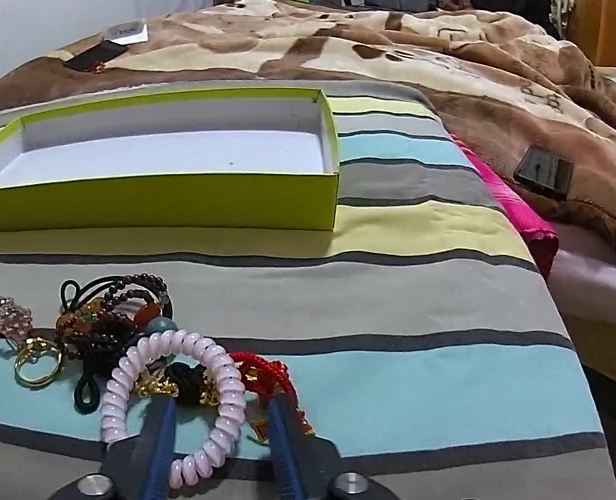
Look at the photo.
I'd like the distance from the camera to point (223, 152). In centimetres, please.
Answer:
about 28.4 centimetres
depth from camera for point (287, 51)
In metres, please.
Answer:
about 0.830 metres
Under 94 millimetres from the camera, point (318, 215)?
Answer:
no
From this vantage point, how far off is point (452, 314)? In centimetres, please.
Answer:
about 17.4 centimetres
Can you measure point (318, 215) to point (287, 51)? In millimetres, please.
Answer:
about 749 millimetres
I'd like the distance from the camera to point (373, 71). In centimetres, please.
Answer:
about 72.9 centimetres
